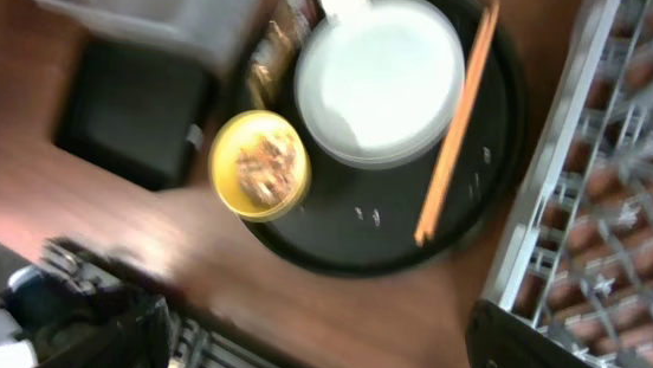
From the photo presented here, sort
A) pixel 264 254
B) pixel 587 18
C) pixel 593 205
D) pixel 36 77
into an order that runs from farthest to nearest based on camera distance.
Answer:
pixel 36 77 → pixel 264 254 → pixel 593 205 → pixel 587 18

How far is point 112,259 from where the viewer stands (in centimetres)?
55.5

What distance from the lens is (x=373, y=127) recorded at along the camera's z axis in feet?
1.440

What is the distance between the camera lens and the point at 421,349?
1.333ft

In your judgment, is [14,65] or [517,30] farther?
[14,65]

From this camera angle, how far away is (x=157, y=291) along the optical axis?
0.524m

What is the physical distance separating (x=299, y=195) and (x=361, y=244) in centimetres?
9.0

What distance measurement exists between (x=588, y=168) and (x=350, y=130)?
9.25 inches

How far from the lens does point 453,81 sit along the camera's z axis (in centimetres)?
40.7

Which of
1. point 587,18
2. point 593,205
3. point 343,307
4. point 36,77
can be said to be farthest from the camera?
point 36,77

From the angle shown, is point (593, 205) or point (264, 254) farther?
point (264, 254)

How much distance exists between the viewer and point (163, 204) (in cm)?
53.2

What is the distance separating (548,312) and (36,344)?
50.1 centimetres

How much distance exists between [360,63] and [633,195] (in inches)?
11.66

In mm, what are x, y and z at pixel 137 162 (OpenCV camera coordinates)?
(-277, -31, 551)

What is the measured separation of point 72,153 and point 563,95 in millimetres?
665

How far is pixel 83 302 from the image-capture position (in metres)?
0.441

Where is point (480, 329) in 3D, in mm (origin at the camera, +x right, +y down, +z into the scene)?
(35, 33, 89)

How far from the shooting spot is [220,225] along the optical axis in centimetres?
49.8

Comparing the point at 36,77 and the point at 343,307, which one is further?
the point at 36,77

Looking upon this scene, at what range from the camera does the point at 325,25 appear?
46.2 centimetres

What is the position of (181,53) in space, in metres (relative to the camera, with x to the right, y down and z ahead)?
(-0.205, -0.184, 0.530)

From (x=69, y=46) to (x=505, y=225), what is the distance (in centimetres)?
71.3
